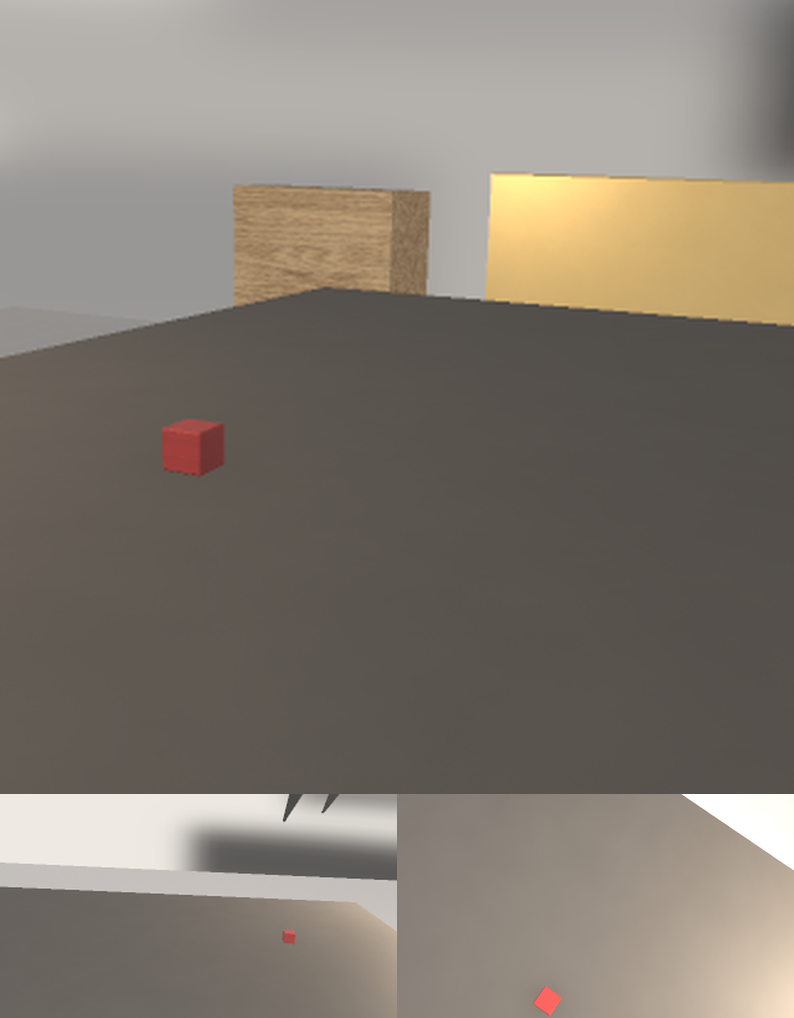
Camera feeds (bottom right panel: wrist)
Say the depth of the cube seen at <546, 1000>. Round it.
Maybe 33 cm.

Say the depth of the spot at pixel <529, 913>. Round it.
Maybe 37 cm.

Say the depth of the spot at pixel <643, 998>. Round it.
Maybe 37 cm.

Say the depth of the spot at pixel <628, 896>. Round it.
Maybe 40 cm.

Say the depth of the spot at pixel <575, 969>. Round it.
Maybe 37 cm.

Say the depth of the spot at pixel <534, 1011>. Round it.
Maybe 35 cm.

